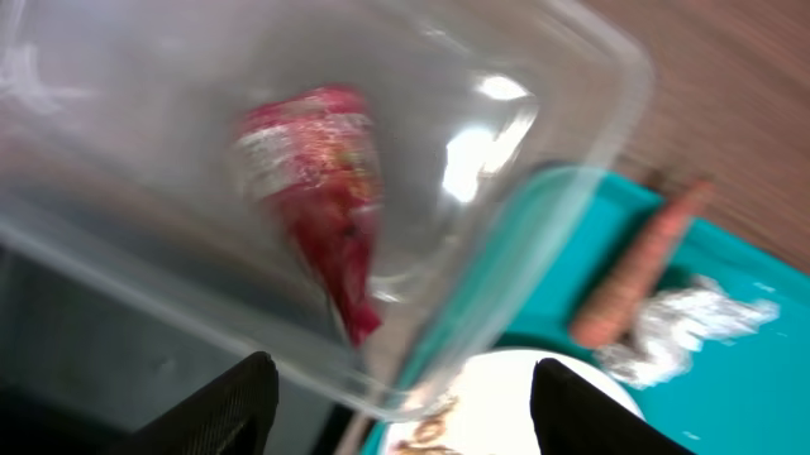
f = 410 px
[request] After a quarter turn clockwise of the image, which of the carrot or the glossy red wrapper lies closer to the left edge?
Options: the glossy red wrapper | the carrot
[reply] the carrot
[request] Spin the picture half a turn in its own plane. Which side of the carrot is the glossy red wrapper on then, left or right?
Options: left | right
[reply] right
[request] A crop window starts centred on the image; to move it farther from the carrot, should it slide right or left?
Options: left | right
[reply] left
